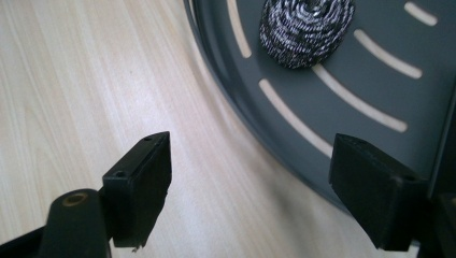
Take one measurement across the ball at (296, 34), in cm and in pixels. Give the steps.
Actual span ≈ 5.4 cm
Edge pixels: (259, 34), (343, 34)
Span in the image = 343 - 259 = 84 px
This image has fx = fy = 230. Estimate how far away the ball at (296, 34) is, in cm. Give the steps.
Depth = focal length × actual span / span in the image = 230 × 5.4 / 84 = 14.8 cm
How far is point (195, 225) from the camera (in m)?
0.18
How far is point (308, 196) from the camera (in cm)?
16.8
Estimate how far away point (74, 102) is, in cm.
20.2
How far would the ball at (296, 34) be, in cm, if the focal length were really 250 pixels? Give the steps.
Depth = focal length × actual span / span in the image = 250 × 5.4 / 84 = 16.1 cm
